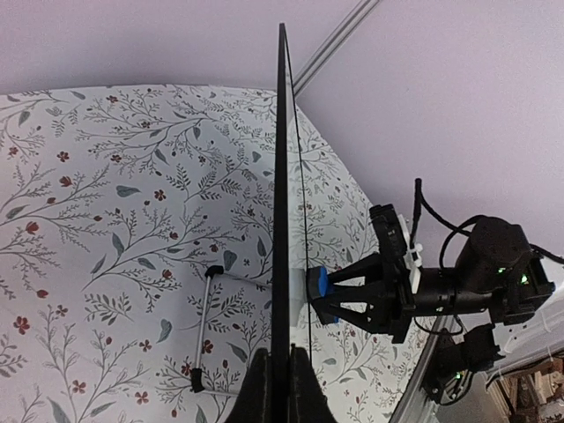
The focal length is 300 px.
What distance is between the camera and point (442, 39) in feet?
1.792

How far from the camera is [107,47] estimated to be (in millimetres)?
371

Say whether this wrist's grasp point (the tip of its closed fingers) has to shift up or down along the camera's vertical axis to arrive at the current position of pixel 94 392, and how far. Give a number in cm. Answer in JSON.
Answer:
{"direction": "down", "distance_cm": 12.0}

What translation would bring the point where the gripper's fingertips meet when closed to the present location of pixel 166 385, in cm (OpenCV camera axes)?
(-11.3, 12.7, 15.8)

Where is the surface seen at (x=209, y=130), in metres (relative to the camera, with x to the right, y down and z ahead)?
(-0.123, -0.134, 0.506)

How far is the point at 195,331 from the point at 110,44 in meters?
0.431

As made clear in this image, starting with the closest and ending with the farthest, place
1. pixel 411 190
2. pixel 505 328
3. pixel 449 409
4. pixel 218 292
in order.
pixel 218 292
pixel 505 328
pixel 449 409
pixel 411 190

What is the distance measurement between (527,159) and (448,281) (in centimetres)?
45.6

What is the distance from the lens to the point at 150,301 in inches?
11.53

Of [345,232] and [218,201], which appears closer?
[218,201]

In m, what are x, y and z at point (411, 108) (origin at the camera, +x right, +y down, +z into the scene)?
(0.314, -0.235, 0.643)

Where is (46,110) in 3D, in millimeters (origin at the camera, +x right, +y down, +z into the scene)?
(-330, -137, 322)

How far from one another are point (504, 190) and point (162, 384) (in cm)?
72.1

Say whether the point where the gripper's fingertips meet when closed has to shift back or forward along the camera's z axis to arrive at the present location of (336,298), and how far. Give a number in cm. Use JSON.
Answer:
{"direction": "forward", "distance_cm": 20.9}

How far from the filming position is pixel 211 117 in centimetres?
52.9

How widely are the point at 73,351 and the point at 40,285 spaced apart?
0.073 m

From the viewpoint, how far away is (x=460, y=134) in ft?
1.914

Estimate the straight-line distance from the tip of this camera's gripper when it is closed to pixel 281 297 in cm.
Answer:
2.2

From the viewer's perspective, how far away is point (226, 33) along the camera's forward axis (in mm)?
506

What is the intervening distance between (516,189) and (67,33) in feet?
2.893

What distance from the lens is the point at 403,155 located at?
2.248 feet

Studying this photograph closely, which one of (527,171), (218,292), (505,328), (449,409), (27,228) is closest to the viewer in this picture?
(27,228)

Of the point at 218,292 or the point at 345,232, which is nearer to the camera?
the point at 218,292

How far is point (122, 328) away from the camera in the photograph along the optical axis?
259mm

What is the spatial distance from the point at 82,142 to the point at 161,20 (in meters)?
0.232

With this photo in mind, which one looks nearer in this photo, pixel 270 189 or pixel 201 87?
pixel 270 189

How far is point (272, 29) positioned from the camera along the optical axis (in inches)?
22.30
